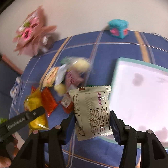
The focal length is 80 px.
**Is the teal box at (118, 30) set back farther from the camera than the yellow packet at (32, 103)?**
Yes.

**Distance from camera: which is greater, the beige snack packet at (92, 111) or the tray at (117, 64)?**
tray

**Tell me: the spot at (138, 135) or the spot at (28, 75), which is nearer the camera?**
spot at (138, 135)

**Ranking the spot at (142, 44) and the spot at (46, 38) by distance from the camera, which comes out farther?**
spot at (46, 38)

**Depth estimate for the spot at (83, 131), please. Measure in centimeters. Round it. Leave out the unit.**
10

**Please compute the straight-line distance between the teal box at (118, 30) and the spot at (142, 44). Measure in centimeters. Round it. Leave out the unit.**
12

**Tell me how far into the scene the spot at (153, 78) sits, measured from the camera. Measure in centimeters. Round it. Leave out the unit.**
17

